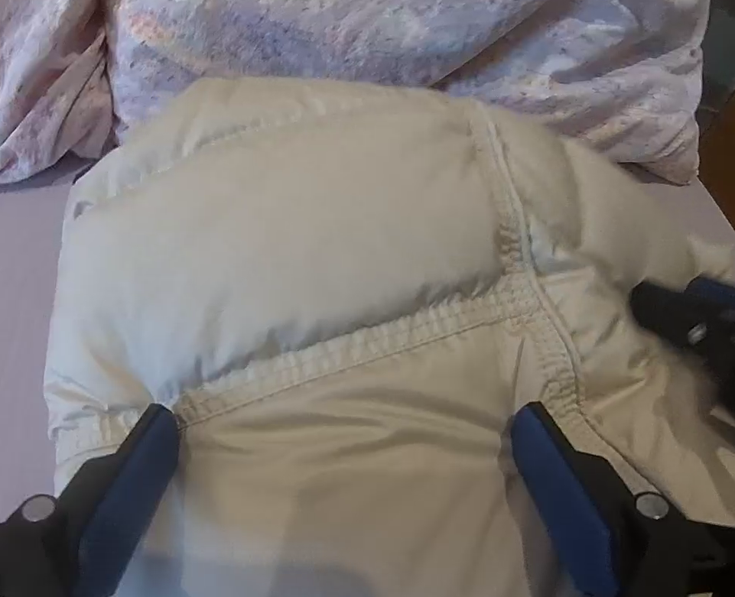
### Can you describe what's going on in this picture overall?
A cream, padded garment that looks like a puffer jacket fills most of the view, lying on a pale lavender surface that looks like a bed. Pillow-like items in a pastel patterned fabric are behind it. Blue and black gripper fingers reach in from the bottom, and another black and blue part is visible at the right edge.

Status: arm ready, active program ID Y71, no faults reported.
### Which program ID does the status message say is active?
Y71

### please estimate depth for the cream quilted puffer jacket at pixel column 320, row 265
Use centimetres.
12.8 cm

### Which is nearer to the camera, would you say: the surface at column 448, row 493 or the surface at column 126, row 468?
The surface at column 126, row 468

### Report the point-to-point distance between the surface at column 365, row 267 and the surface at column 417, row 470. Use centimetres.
5.7 cm

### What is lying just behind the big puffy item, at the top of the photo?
Pastel patterned fabric that looks like pillows is just behind it.

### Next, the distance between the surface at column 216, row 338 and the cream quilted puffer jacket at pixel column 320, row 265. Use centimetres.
3.4 cm

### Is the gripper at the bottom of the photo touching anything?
Yes, its two fingers appear to be pressing on the cream padded fabric.

